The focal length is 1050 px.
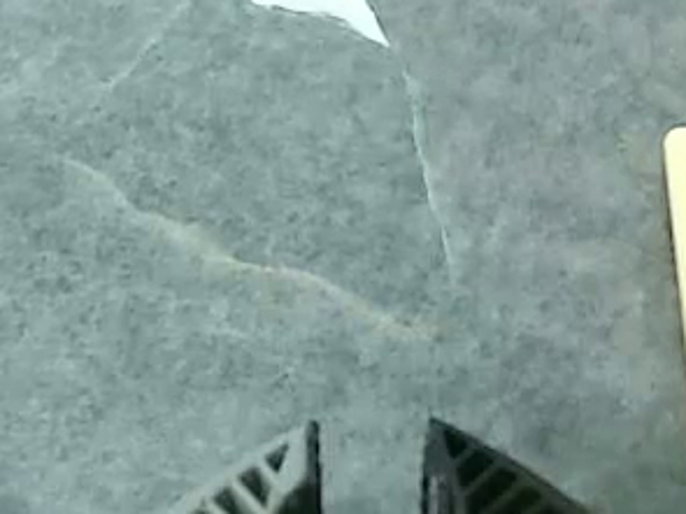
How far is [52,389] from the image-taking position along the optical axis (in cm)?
15.7

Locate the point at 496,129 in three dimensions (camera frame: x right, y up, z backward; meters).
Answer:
(0.024, 0.020, -0.162)

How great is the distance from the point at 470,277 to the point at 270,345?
3.1 cm

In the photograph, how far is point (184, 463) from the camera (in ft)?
0.50

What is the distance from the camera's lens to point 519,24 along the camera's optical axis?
16.7cm

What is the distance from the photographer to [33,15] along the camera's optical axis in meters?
0.18

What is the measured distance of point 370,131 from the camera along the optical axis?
0.539ft

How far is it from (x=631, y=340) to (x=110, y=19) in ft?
0.32

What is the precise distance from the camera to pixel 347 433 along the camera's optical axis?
0.15 m

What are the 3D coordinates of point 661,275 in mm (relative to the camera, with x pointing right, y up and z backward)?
(47, -3, -153)

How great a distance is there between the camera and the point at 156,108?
16.9 centimetres

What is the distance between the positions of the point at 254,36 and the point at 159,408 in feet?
0.20

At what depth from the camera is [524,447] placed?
0.15 metres

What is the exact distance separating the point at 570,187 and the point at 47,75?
8.5 cm

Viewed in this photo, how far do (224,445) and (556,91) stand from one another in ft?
0.24

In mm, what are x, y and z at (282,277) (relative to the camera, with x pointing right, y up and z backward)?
(-9, -3, -159)

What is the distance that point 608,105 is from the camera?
6.37 inches
